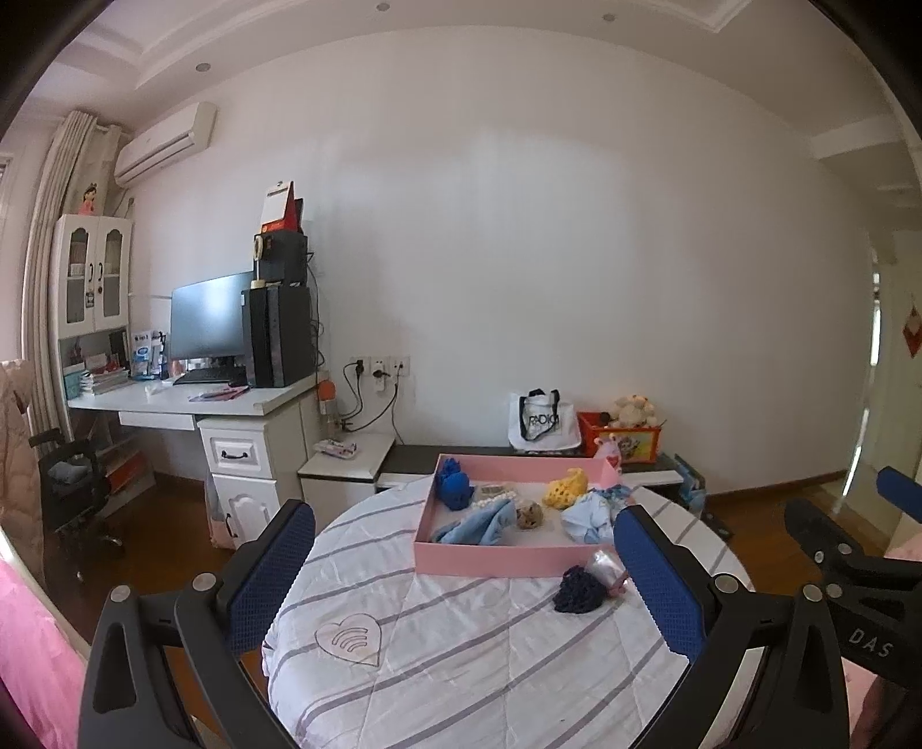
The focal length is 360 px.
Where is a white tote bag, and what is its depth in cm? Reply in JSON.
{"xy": [542, 422], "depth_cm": 142.2}
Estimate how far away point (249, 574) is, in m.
0.066
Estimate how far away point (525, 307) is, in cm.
144.9
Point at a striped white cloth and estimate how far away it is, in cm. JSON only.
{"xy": [482, 664], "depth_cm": 25.5}
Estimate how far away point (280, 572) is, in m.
0.079
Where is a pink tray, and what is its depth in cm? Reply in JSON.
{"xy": [433, 558], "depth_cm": 37.6}
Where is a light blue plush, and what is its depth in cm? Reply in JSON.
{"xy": [482, 529], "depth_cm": 39.6}
